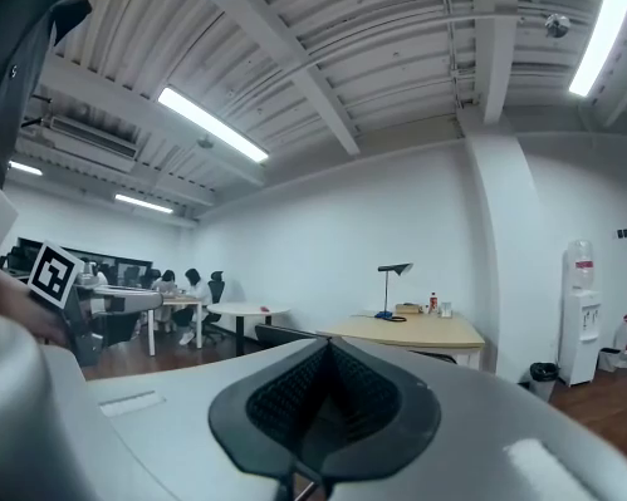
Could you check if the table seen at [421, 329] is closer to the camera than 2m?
Yes.

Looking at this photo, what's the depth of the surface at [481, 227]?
Approx. 1.50m.

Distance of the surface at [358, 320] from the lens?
Approx. 1.53m.

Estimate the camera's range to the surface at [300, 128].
Approx. 2.27m.

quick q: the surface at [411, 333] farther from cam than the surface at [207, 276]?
No.

